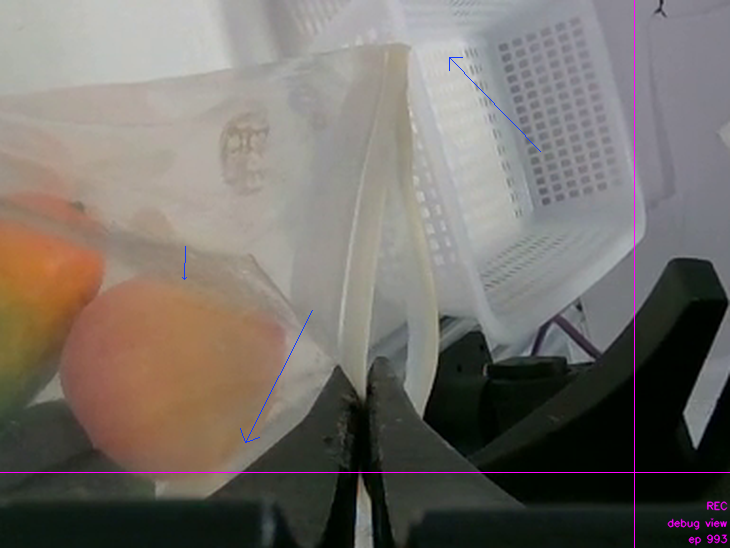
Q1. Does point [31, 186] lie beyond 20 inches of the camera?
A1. nope

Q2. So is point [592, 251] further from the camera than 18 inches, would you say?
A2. yep

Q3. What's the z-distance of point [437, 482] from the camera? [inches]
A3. 3.4 inches

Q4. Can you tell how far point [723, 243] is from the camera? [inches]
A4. 27.3 inches

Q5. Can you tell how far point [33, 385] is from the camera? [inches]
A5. 10.4 inches

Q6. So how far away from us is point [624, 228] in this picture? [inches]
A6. 26.6 inches

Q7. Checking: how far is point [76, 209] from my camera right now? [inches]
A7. 11.8 inches

